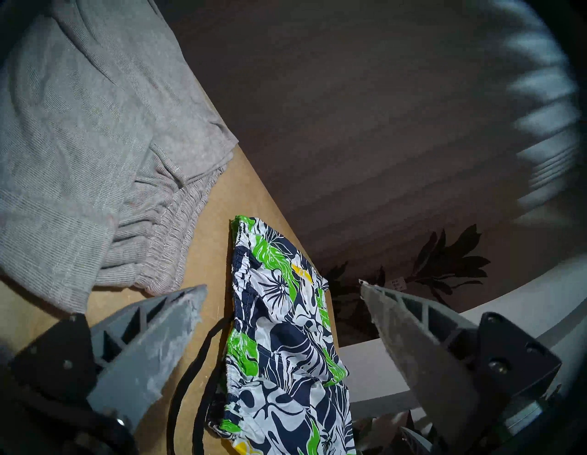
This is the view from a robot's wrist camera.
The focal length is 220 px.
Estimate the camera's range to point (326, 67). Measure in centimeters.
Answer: Roughly 79.1 centimeters from the viewpoint.
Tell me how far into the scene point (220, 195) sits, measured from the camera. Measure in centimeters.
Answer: The depth is 34.0 centimeters.
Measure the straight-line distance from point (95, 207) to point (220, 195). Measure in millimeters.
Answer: Estimated: 204 millimeters.
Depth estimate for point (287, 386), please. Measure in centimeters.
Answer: The depth is 30.1 centimeters.
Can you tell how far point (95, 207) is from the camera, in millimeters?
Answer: The camera is 142 millimeters from point (95, 207).
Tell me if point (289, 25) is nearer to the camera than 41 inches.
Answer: yep
